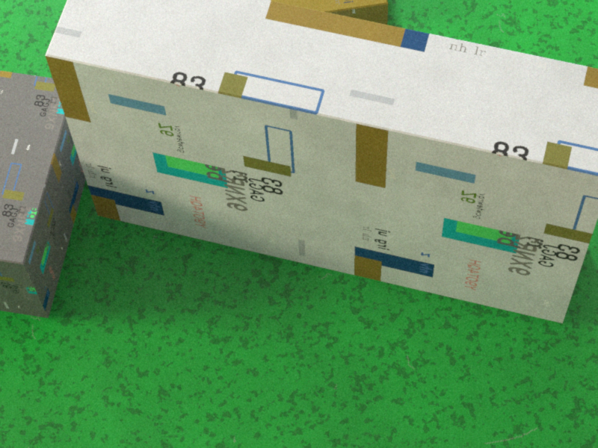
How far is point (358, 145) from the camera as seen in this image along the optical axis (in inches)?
30.81

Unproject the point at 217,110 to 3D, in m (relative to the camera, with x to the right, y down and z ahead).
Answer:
(-0.042, -0.059, 0.788)

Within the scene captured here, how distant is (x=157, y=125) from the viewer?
0.821 m

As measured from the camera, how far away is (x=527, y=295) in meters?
0.889

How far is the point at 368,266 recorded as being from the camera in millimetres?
912

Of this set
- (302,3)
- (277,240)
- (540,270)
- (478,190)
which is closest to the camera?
(478,190)

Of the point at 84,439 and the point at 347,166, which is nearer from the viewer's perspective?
the point at 347,166

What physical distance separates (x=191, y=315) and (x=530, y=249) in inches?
8.37

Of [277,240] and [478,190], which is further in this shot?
[277,240]

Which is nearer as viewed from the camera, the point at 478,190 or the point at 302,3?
the point at 478,190

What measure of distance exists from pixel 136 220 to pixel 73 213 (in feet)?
0.129

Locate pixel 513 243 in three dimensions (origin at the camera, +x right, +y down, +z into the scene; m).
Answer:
(0.117, 0.011, 0.835)

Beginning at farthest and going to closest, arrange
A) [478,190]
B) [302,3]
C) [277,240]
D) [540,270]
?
[302,3]
[277,240]
[540,270]
[478,190]

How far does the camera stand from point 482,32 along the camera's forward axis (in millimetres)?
1003

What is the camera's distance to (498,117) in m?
0.761

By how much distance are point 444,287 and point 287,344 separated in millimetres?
99

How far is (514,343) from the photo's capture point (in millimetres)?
908

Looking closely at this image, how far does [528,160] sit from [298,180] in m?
0.141

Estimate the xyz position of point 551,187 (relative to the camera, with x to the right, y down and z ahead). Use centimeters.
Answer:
(12.6, -1.9, 76.8)

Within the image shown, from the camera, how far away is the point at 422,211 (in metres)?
0.829

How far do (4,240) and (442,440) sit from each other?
275mm

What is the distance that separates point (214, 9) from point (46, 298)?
0.728 ft

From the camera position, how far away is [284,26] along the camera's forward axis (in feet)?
2.585
